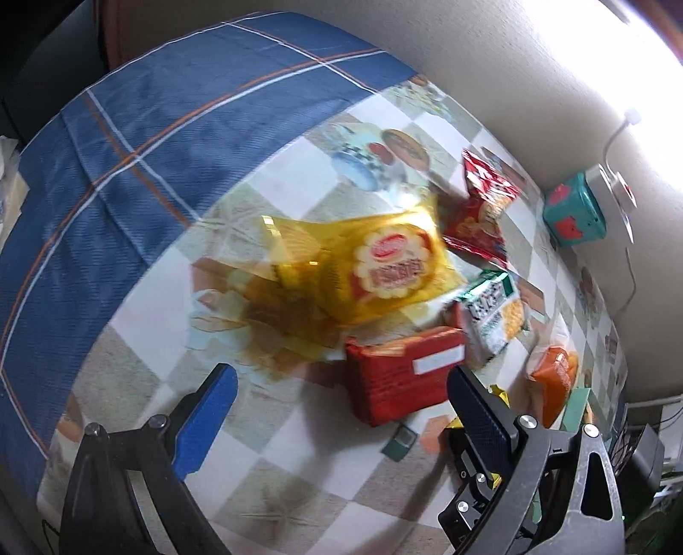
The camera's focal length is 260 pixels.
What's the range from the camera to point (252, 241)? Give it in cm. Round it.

Depth: 15 cm.

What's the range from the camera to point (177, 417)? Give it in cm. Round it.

Depth: 7 cm.

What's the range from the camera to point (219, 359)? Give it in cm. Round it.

Depth: 13 cm.

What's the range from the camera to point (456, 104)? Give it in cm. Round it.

Depth: 27 cm.

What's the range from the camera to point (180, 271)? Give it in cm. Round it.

Depth: 13 cm.

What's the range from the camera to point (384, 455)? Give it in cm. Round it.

Depth: 14 cm.

